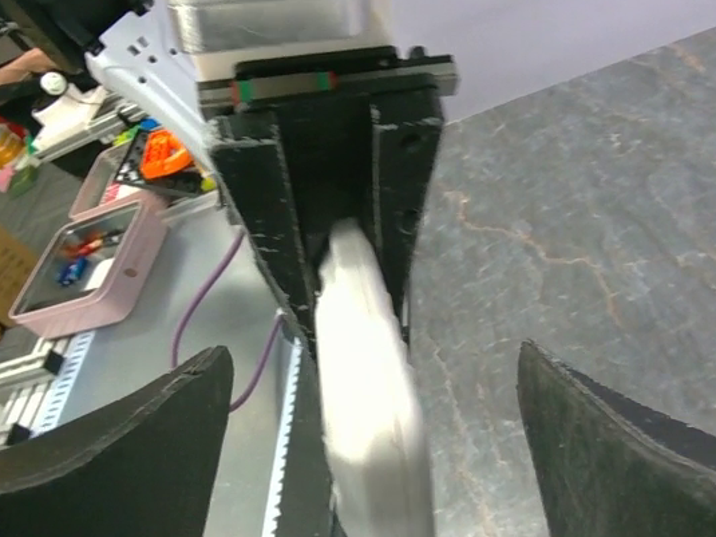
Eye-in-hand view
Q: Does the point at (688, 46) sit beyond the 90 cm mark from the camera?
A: no
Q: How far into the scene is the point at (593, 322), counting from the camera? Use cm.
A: about 46.4 cm
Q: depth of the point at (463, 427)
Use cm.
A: about 46.1 cm
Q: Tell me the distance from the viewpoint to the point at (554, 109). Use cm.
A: about 65.4 cm
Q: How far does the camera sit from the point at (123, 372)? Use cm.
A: about 71.2 cm
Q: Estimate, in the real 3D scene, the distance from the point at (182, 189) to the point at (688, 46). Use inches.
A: about 27.6 in
